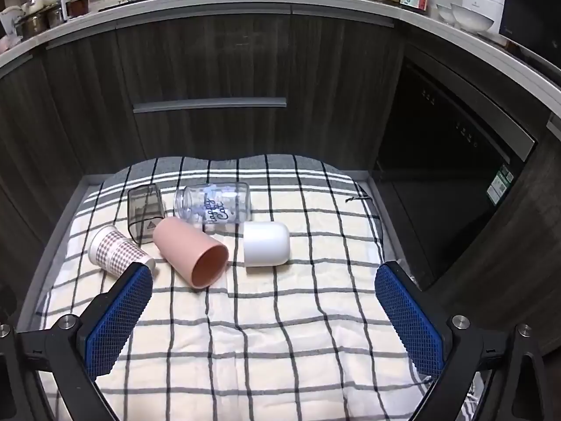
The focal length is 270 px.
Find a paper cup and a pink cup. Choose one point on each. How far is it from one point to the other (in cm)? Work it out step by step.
Paper cup: at (112, 250), depth ≈ 33.8 cm
Pink cup: at (197, 256), depth ≈ 32.9 cm
Difference in the image plane ≈ 13.4 cm
Depth difference = 33.8 - 32.9 = 0.9 cm
Total distance = sqrt(difference in the image plane^2 + depth difference^2) = sqrt(13.4^2 + 0.9^2) = 13.4 cm
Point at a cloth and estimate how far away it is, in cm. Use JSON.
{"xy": [289, 359], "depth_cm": 29.3}
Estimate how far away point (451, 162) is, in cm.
58.0
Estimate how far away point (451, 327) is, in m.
0.061
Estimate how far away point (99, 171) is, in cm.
112.4
